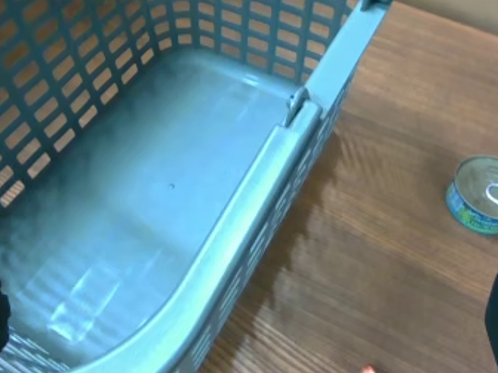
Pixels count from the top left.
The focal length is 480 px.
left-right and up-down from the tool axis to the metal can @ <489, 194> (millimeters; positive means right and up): +238, -194
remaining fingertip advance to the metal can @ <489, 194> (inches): 12.8
